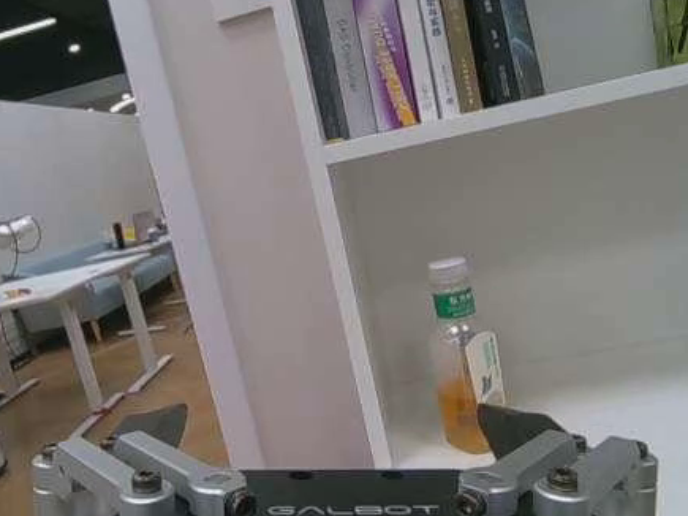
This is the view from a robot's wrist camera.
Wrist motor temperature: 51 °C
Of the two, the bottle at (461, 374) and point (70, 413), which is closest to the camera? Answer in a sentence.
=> Depth-wise, of the bottle at (461, 374) and point (70, 413), the nearer is the bottle at (461, 374).
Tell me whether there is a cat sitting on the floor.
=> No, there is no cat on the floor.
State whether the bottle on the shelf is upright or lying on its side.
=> The bottle is standing upright.
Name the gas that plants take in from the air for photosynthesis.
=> Carbon dioxide
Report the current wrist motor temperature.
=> 51 °C
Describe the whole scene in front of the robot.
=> A white shelving unit holds a row of books on an upper shelf and a clear bottle of orange liquid below. To the left is an office-like area with white tables, a blue sofa and a brown floor. The robot's metal gripper is visible along the bottom edge.
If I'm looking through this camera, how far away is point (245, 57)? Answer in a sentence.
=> The camera sees point (245, 57) at a depth of 0.80 metres.
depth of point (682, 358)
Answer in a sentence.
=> The camera is separated from point (682, 358) by 0.77 metres.
